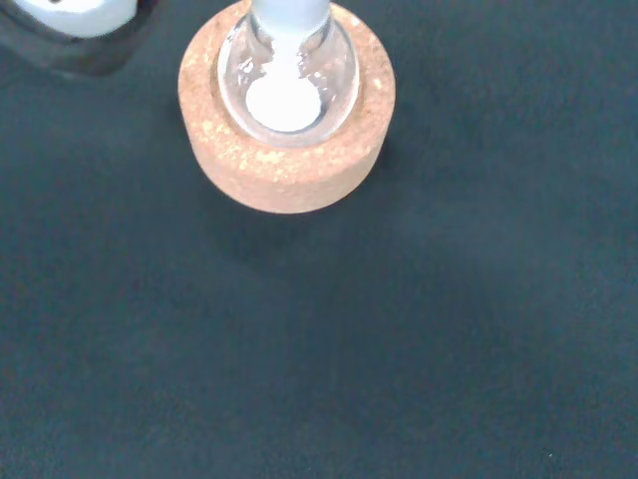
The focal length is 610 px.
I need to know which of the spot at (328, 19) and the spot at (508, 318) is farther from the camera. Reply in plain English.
The spot at (508, 318), by depth.
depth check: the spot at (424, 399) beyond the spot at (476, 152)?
no
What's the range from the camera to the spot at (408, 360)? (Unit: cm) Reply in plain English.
Estimated at 22.2 cm.
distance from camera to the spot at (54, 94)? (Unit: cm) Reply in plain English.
Roughly 24.5 cm.
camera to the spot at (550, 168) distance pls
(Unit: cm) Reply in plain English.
The spot at (550, 168) sits about 25.2 cm away.
